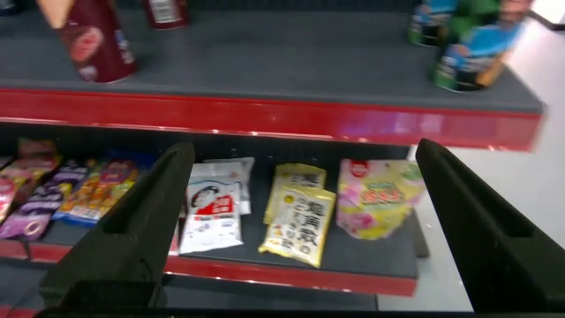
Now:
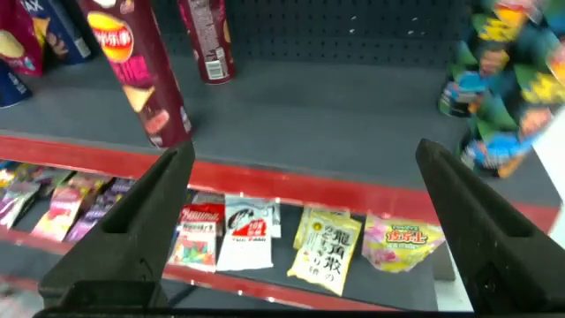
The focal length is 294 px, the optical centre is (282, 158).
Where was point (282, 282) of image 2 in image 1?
[254, 259]
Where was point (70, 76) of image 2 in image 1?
out of view
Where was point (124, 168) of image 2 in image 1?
[52, 112]
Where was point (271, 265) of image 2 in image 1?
[241, 242]
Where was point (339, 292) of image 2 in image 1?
[317, 264]
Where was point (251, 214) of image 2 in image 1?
[216, 190]
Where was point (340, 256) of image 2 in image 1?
[315, 227]
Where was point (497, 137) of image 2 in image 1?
[477, 33]
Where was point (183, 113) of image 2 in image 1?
[120, 39]
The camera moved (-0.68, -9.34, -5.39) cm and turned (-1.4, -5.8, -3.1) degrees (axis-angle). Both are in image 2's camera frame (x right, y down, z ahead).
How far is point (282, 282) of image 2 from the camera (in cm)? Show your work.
Same point in image 1: (254, 259)
Lens distortion: small
Without the rotation = (254, 259) rotated by (1.4, 5.8, 3.1) degrees = (279, 250)
Parallax in y = 250 - 282 = -32 px
Pixels from centre = 250 - 158 = 92 px
Depth = (focal length * move down - pixels from centre * move ahead) / parallax = (294 * (-9.34) - 92 * (-5.39)) / (-32) = (-2745.96 - (-495.88)) / (-32) = -2250.08 / (-32) = 70.3 cm
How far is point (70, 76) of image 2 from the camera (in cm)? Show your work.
Same point in image 1: out of view, so can't triangulate
Estimated depth ≈ 63.7 cm
